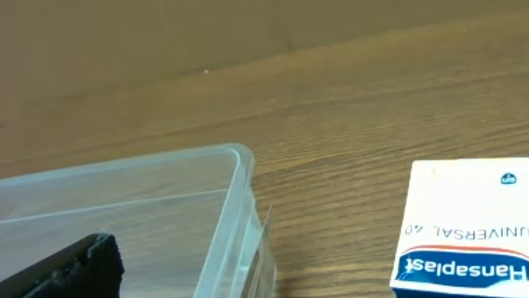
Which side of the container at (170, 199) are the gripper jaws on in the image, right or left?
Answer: right
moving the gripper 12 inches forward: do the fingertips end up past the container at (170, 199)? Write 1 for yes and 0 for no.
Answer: 1
